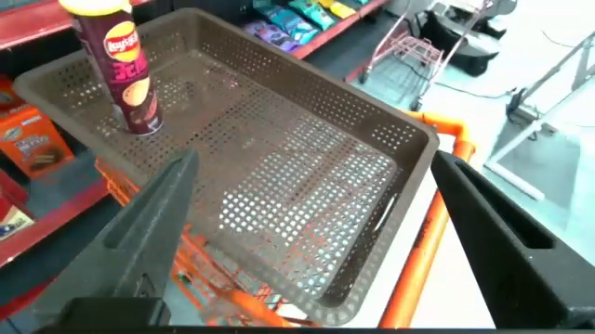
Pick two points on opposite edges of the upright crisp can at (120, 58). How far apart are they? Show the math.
Physical size ≈ 5.9 cm
Endpoints: (95, 71), (141, 49)
Size in the image = √((141 − 95)² + (71 − 49)²) = 51 px
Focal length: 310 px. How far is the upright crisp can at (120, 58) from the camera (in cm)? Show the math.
Distance = focal length × physical size ÷ size in the image = 310 × 5.9 ÷ 51 = 35.9 cm
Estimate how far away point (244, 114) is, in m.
0.512
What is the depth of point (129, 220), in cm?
8.3
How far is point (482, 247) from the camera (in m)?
0.089
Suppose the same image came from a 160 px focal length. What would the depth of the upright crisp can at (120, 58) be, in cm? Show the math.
Distance = focal length × physical size ÷ size in the image = 160 × 5.9 ÷ 51 = 18.5 cm
